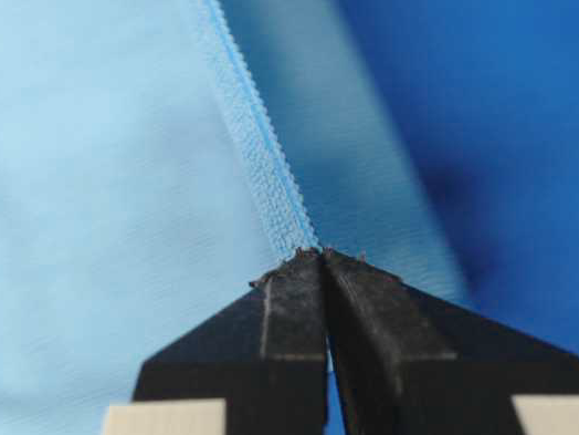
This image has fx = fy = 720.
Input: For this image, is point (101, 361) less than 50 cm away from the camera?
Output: yes
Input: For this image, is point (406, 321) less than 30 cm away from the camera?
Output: yes
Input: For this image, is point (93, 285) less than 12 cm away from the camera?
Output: no
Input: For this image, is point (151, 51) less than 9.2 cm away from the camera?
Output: no
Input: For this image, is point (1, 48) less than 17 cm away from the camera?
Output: no
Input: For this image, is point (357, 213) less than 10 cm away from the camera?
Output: no
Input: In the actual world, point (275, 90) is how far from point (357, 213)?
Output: about 4.9 cm
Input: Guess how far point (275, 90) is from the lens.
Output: about 23.7 cm
